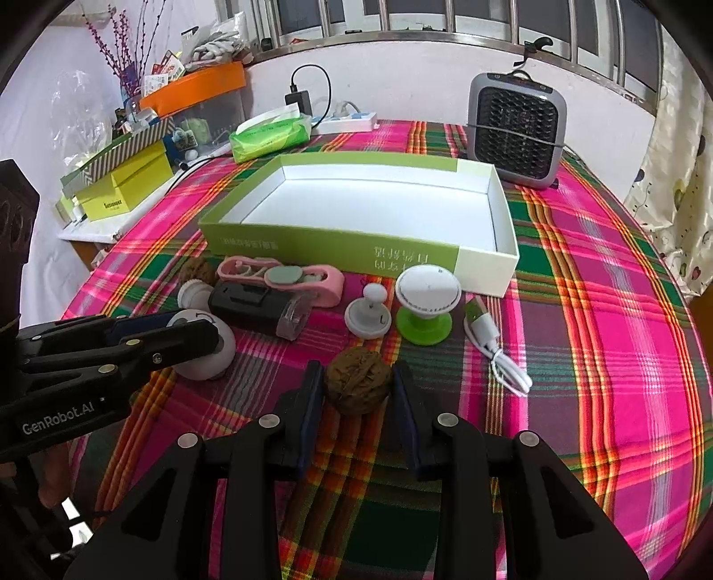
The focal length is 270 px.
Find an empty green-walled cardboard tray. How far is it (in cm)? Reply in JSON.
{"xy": [312, 243], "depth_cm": 17.8}
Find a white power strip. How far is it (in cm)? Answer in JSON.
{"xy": [350, 123], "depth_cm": 42.9}
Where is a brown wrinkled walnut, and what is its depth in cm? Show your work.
Position in the image: (358, 380)
Endpoints: (333, 405), (382, 357)
Size in the image = sqrt((382 - 333)^2 + (405 - 357)^2) = 69 px
Actual size: about 2.9 cm
Distance from the camera = focal length * actual size / size in the image = 270 * 2.9 / 69 = 11.3 cm
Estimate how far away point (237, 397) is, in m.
0.137
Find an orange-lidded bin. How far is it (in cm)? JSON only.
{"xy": [201, 92], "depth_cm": 39.4}
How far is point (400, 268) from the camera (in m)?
0.171
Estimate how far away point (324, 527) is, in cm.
8.9
